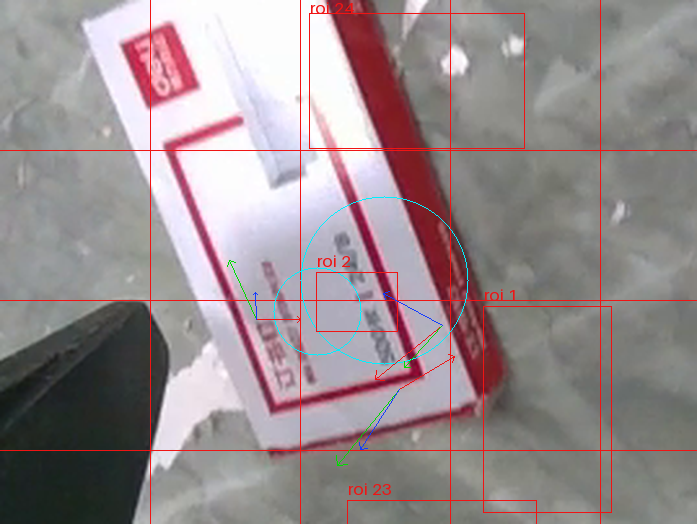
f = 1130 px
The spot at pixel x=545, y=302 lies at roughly 0.16 m from the camera.
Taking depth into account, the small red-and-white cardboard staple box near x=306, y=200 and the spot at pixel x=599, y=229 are 0.04 m apart.
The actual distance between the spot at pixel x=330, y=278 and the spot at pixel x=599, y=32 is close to 0.05 m.
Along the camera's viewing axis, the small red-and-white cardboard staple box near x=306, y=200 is 0.16 m out.
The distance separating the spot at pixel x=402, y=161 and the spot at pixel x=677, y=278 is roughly 0.04 m.
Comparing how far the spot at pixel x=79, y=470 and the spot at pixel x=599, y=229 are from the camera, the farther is the spot at pixel x=599, y=229.
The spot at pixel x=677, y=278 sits 0.15 m from the camera.
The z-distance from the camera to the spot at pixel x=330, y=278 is 0.16 m.
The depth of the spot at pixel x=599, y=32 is 0.14 m.
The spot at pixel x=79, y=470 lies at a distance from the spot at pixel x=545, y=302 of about 0.07 m.
